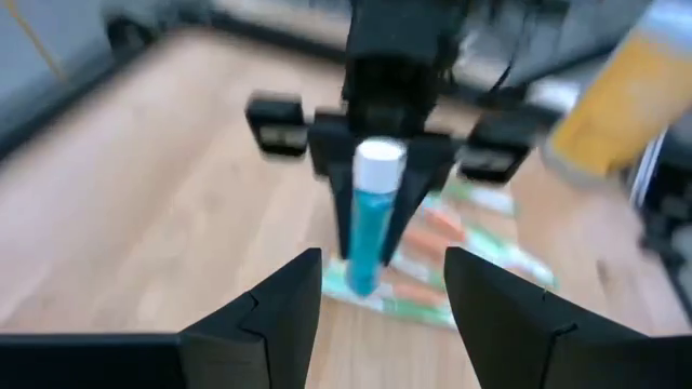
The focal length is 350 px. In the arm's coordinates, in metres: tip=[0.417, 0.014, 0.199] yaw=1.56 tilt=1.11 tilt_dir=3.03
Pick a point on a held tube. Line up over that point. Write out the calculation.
Held tube: at (371, 211)
Where the gripper would land: below the picture
Offset right in the picture: about 0.008 m
Offset up in the picture: about 0.054 m
Picture right, in the arm's axes = (cos(yaw), sin(yaw)) = (cos(1.56), sin(1.56)) = (0.011, 1.000)
Picture up, in the arm's axes = (-sin(yaw), cos(yaw)) = (-1.000, 0.011)
Move = offset right * picture right + offset up * picture up = 0.008 * (0.011, 1.000) + 0.054 * (-1.000, 0.011) = (-0.054, 0.009) m
Goal = tip + move = (0.417, 0.014) + (-0.054, 0.009) = (0.363, 0.023) m
Length of the move = sqrt((-0.054)^2 + 0.009^2) = 0.055 m
Already lined up (within 0.02 m)? 0.055 >= 0.02, so no
